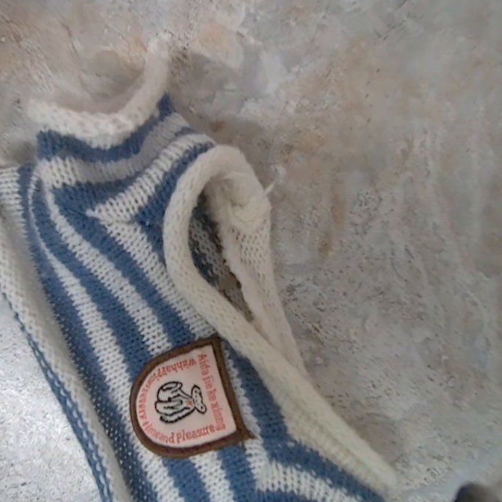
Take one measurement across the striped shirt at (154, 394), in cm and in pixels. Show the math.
Real size ≈ 7.7 cm
Opposite edges: (73, 430), (291, 335)
Size in the image = √((291 − 73)² + (430 − 335)²) = 238 px
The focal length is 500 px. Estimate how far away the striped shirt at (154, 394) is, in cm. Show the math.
Distance from the camera = focal length × real size ÷ size in the image = 500 × 7.7 ÷ 238 = 16.2 cm
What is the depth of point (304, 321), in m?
0.178
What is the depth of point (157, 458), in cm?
16.6
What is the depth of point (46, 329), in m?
0.166
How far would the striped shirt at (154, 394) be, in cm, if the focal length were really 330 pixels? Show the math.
Distance from the camera = focal length × real size ÷ size in the image = 330 × 7.7 ÷ 238 = 10.7 cm
